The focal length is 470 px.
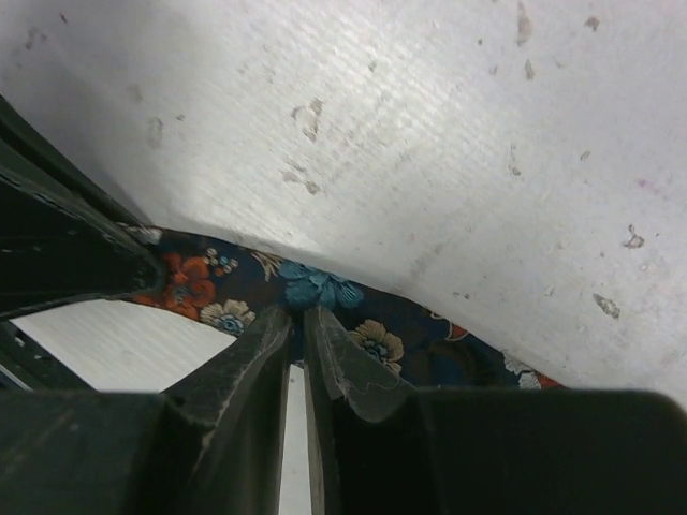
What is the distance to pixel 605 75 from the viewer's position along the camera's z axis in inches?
6.09

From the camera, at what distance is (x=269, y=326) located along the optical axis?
0.387ft

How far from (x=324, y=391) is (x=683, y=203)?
0.14m

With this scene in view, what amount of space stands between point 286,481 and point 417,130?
0.15m

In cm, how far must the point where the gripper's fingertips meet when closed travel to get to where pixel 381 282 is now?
3.9

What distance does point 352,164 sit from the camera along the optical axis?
16.7 cm

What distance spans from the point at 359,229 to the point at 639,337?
10.3cm

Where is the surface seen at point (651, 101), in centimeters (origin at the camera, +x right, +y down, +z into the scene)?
(9.7, -5.0, 15.5)

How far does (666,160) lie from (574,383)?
0.265ft

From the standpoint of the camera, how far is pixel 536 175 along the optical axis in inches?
6.38

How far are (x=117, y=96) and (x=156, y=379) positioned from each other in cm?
11.6

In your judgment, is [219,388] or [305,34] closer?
[219,388]

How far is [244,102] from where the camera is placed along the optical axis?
167 millimetres

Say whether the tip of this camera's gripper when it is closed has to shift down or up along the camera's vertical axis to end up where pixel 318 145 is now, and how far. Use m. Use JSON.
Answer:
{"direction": "up", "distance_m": 0.058}

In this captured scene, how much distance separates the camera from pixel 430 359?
0.542 ft

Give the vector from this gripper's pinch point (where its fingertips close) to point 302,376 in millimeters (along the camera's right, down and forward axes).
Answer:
(0, 28, 30)

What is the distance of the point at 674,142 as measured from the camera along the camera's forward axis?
156 mm

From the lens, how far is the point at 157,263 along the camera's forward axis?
16.2 cm

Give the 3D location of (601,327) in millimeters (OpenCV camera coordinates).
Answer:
(89, 24, 169)

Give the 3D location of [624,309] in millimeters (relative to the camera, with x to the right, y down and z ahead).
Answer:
(96, 18, 167)

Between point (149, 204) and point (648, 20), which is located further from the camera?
point (149, 204)

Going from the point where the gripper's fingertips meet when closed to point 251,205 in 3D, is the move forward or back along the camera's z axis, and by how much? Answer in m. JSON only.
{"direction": "forward", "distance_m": 0.025}

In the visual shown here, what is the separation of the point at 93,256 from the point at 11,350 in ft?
0.31

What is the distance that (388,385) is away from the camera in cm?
8.3

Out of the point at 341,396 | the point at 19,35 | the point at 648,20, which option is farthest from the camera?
the point at 19,35

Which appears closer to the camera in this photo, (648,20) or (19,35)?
(648,20)

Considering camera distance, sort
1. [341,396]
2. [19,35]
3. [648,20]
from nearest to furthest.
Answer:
1. [341,396]
2. [648,20]
3. [19,35]
